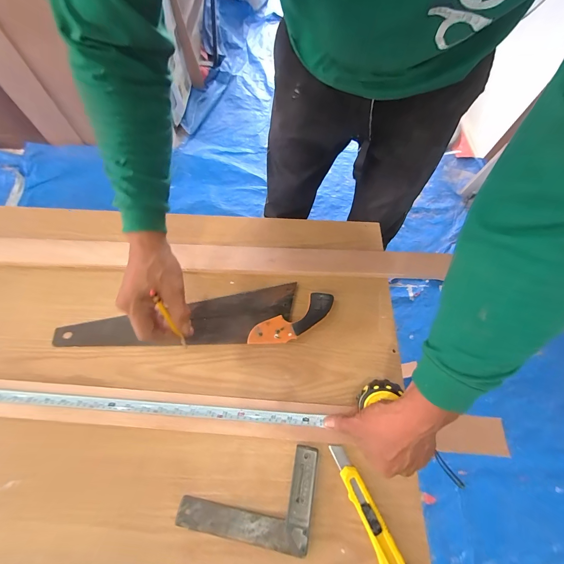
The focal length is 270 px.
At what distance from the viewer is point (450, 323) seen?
27.2 cm

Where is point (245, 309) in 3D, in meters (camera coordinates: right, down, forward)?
(-0.069, 0.052, 0.506)

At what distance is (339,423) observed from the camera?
1.288ft

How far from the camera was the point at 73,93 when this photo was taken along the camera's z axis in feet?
4.08

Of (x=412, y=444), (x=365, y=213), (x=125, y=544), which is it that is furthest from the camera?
(x=365, y=213)

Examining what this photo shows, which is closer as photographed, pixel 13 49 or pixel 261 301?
pixel 261 301

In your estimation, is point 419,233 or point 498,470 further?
point 419,233

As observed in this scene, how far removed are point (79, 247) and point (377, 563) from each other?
2.418ft

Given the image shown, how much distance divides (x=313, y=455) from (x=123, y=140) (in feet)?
1.68

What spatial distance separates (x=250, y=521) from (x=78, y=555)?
23.2 cm

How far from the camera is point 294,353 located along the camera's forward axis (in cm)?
48.3

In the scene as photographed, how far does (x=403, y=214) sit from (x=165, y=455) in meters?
0.76

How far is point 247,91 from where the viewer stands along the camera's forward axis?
6.109 feet

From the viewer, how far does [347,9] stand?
1.070ft

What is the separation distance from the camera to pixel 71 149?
4.697 ft

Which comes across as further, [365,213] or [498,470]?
[498,470]

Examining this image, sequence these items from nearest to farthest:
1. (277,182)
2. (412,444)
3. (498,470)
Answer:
1. (412,444)
2. (277,182)
3. (498,470)

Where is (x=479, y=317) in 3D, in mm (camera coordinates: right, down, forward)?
(182, 33, 246)

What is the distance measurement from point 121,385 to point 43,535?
0.20 metres

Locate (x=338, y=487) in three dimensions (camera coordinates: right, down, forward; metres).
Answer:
(0.083, 0.303, 0.393)

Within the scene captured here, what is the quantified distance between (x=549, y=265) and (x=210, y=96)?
6.680 ft

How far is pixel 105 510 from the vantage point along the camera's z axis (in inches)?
15.03

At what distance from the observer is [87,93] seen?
0.32 metres
